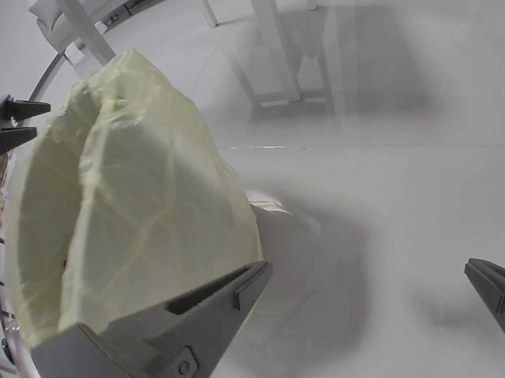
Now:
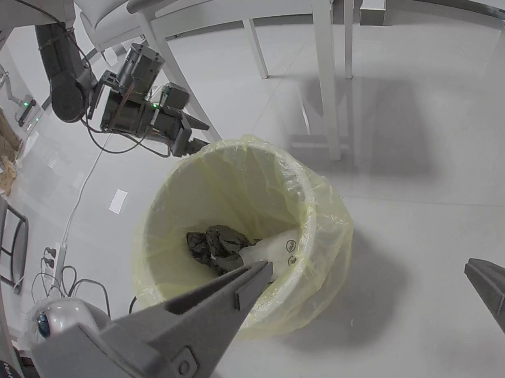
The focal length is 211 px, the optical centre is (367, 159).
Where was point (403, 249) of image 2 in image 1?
[402, 216]
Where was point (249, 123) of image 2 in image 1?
[193, 77]
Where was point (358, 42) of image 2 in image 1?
out of view
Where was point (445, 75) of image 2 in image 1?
[434, 1]
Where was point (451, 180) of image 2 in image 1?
[458, 115]
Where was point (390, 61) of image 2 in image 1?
out of view
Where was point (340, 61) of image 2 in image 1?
out of view
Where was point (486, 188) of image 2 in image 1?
out of view
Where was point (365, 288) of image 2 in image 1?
[349, 279]
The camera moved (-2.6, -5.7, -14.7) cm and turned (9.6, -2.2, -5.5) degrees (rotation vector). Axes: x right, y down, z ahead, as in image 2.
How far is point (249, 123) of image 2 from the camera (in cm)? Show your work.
In image 1: (193, 77)
Lens distortion: too large to triangulate
Depth ≈ 60.2 cm
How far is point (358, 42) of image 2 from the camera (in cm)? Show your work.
In image 1: out of view, so can't triangulate
Depth ≈ 93.3 cm
